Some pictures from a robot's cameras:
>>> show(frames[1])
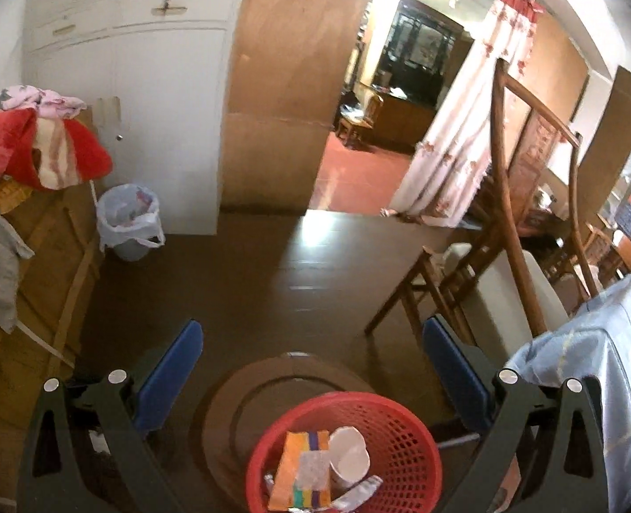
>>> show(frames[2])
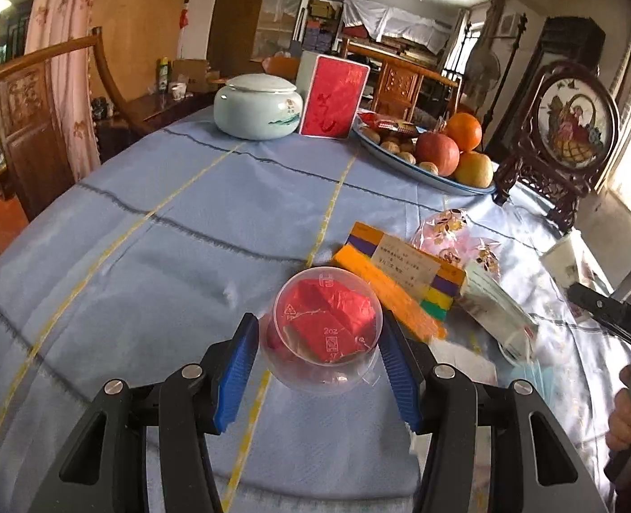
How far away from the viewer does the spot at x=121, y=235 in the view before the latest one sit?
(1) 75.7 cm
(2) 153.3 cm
(1)
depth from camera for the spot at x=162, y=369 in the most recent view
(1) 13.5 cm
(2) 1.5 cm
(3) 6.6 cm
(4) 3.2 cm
(1)
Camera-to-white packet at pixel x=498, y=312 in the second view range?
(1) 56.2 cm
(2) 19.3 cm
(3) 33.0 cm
(2)
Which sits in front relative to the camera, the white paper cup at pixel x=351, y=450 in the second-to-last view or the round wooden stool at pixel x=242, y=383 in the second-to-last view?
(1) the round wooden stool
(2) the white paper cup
(2)
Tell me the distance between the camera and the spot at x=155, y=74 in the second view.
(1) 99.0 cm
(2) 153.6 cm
(2)
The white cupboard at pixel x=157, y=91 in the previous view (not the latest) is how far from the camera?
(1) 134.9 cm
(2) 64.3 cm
(2)
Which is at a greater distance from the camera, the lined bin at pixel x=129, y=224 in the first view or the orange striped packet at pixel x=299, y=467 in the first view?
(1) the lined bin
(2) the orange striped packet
(1)
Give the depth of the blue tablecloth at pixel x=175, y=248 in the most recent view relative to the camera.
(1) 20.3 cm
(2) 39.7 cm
(1)
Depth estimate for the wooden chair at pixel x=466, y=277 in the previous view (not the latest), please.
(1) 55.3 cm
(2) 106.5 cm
(1)
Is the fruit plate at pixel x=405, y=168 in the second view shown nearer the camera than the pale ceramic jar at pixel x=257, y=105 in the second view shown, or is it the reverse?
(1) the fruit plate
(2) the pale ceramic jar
(2)
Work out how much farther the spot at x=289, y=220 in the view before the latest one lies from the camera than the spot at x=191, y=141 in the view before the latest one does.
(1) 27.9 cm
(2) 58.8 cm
(2)
